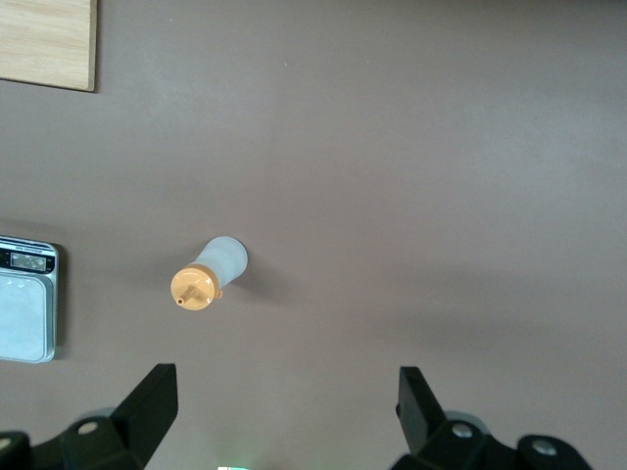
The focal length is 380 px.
Input: I need to line up with the bottle at pixel (211, 275). How far sideways? A rough figure will do.
Output: Left: 111mm
Input: How far away along the pointing direction is the bottle at pixel (211, 275) from the gripper fingertips? A rough figure will do.
Output: 287mm
